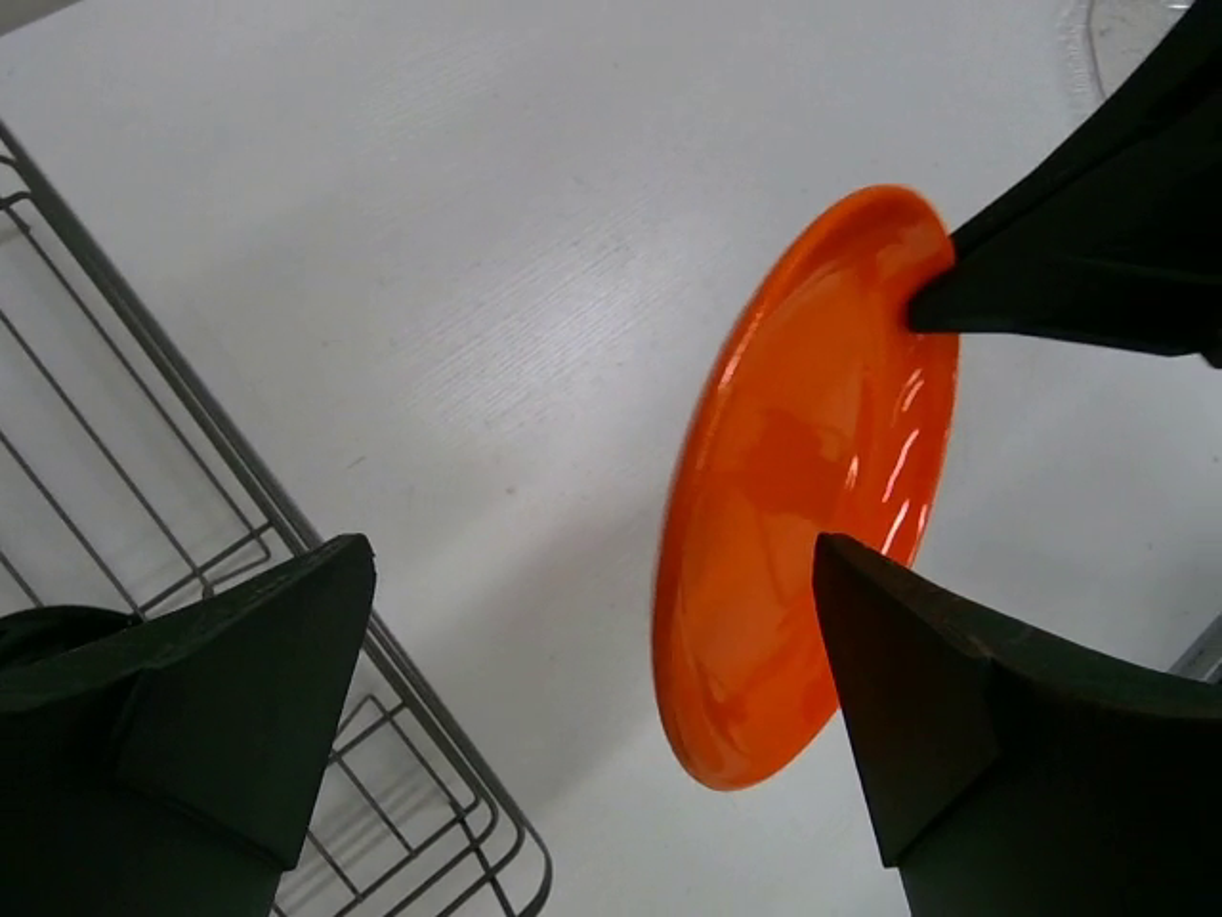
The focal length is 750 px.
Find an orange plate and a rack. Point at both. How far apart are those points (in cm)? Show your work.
Orange plate: at (821, 425), depth: about 20.0 cm
Rack: at (146, 505), depth: about 36.1 cm
Gap in the image plane: about 28.6 cm
Depth gap = 36.1 - 20.0 = 16.1 cm
Distance = sqrt(gap in the image plane^2 + depth gap^2) = sqrt(28.6^2 + 16.1^2) = 32.8 cm
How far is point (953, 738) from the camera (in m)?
0.089
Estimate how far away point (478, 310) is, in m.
0.411
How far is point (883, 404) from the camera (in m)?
0.217
